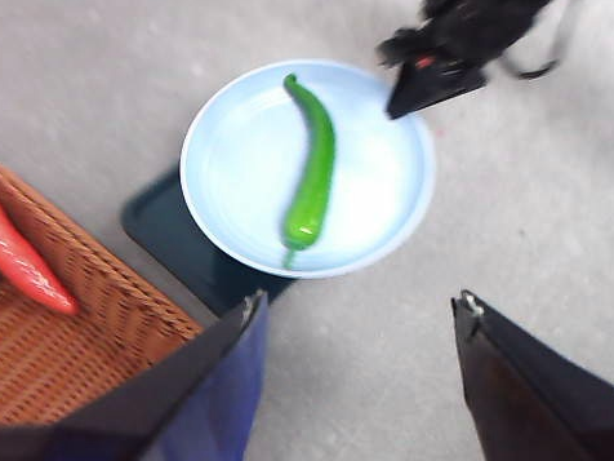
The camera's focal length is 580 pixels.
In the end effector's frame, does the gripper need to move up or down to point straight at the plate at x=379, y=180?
down
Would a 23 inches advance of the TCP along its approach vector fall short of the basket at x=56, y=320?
no
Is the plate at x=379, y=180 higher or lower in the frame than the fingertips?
higher
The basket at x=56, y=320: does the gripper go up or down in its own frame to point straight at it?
down
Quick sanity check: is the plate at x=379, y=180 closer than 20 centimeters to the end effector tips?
no
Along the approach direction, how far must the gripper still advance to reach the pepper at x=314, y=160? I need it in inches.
12.7 inches
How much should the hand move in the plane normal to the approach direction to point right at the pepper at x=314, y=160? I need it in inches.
1.5 inches to the left, 2.5 inches down
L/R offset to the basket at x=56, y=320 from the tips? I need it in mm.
241 millimeters to the left
